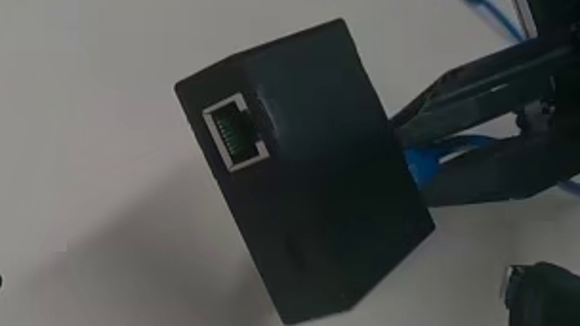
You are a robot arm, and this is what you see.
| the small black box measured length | 6 centimetres |
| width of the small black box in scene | 4 centimetres |
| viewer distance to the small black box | 15 centimetres |
